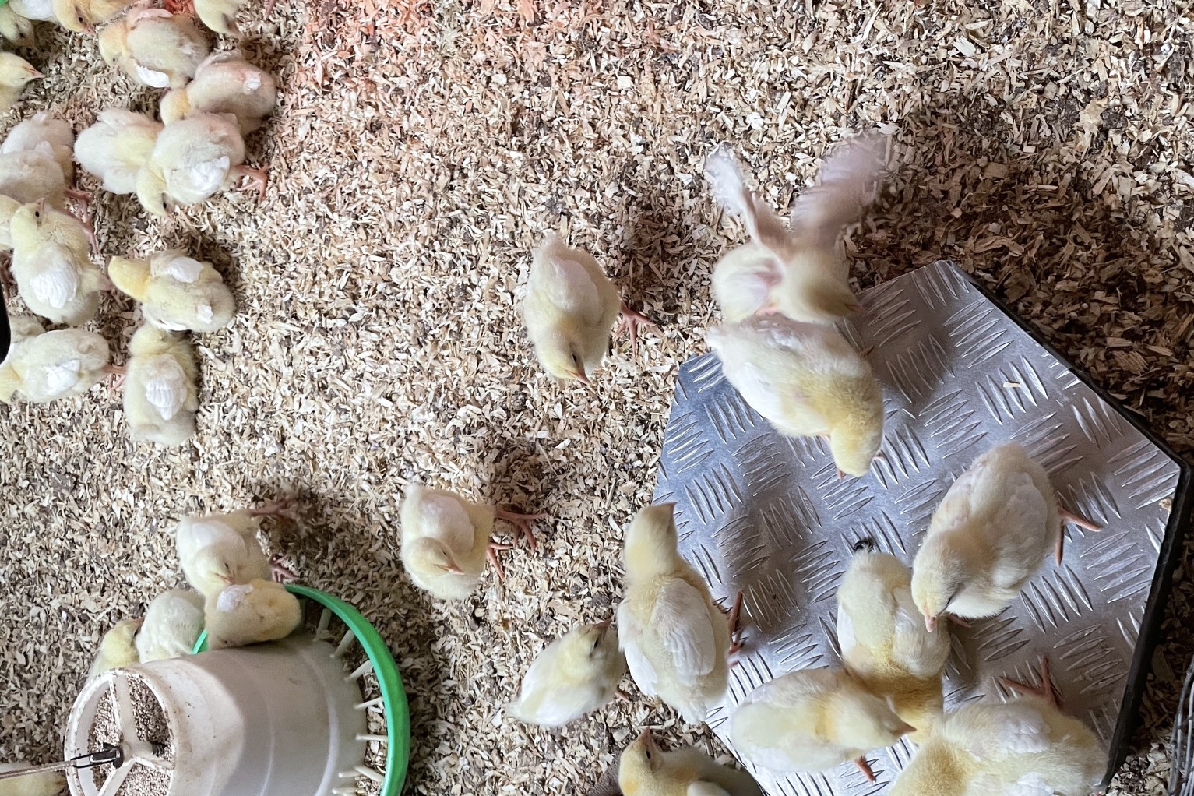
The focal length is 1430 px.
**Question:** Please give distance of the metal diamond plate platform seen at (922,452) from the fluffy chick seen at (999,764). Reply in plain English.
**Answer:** My estimate is 22.9 centimeters.

